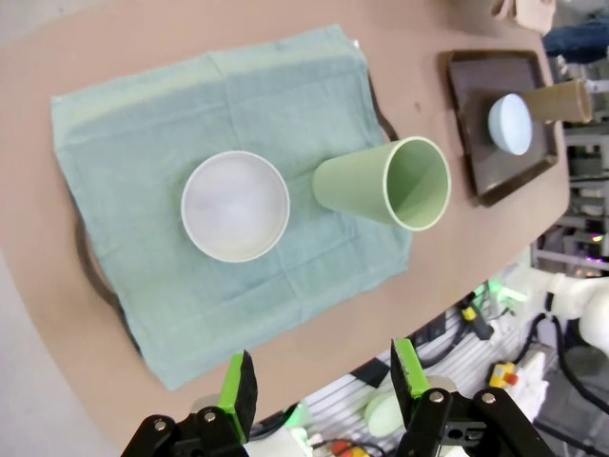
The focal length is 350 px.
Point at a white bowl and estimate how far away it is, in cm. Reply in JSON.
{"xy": [235, 199], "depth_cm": 39.0}
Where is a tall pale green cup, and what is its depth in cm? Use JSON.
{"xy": [409, 180], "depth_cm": 35.7}
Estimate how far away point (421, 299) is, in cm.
63.0
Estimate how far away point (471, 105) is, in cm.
56.5
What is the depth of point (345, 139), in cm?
45.8
